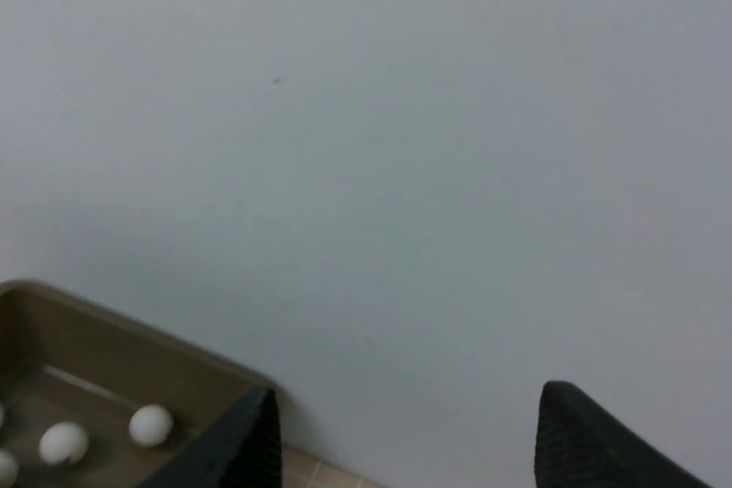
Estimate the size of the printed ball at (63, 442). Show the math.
Real size: about 3.8 cm
Edge pixels: (63, 422), (63, 464)
Apparent size = 464 - 422 = 42 px
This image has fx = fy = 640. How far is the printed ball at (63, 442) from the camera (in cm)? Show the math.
Distance from the camera = focal length * real size / apparent size = 640 * 3.8 / 42 = 57.9 cm
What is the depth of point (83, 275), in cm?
61.2
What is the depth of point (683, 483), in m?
0.081
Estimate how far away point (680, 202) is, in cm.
44.6
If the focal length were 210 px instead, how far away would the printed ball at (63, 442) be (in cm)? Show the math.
Distance from the camera = focal length * real size / apparent size = 210 * 3.8 / 42 = 19.0 cm
